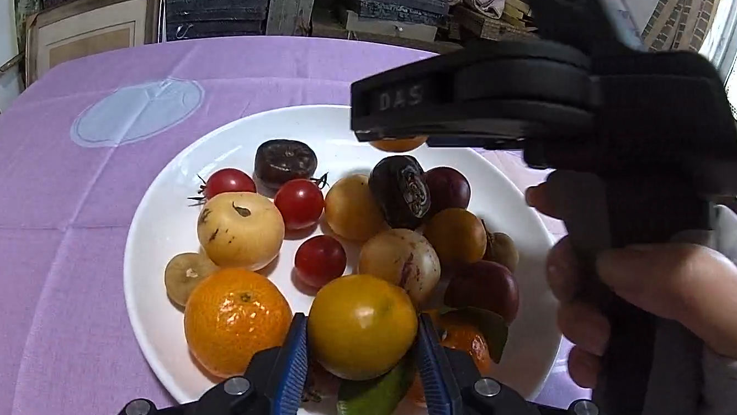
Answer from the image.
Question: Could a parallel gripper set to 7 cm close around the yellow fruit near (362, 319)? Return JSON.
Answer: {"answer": true}

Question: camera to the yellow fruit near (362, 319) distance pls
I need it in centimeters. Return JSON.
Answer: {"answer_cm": 10.5}

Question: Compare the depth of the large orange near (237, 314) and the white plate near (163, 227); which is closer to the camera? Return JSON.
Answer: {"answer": "large orange"}

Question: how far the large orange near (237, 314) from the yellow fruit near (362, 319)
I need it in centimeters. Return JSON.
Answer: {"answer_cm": 5.1}

